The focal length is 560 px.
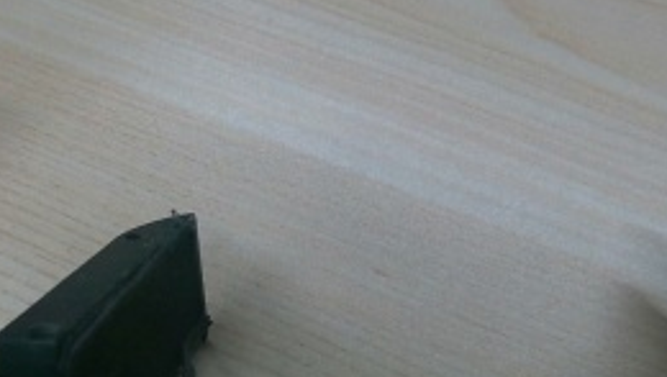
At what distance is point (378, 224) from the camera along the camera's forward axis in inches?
4.37

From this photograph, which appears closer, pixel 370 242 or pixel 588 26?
pixel 370 242

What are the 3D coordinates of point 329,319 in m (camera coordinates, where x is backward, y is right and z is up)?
(-0.102, 0.000, -0.024)

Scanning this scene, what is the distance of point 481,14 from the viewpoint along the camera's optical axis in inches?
5.39

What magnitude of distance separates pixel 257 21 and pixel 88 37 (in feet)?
0.136

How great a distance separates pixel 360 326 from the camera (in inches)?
3.97

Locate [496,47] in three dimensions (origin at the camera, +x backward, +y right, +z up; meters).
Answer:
(-0.131, 0.039, 0.034)

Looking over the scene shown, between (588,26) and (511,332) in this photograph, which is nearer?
(511,332)

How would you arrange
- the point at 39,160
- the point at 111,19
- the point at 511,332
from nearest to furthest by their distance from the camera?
the point at 511,332
the point at 39,160
the point at 111,19

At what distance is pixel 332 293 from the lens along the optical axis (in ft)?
0.343

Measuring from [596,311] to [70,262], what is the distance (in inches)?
3.96

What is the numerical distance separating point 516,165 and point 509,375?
44 millimetres

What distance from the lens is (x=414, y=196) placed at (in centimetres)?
11.3

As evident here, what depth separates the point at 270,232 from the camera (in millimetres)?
112

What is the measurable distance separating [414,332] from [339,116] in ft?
0.166

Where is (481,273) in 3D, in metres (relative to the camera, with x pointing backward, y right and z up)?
(-0.104, 0.028, -0.016)

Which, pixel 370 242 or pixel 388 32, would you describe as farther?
pixel 388 32

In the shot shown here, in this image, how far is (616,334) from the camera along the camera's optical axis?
0.095 m

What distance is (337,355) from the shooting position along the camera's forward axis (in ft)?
0.324

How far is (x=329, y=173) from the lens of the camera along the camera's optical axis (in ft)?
0.387

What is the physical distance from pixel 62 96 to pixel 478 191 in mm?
96

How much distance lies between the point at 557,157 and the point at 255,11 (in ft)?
0.269

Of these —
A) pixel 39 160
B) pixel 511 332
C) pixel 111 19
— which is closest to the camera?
pixel 511 332
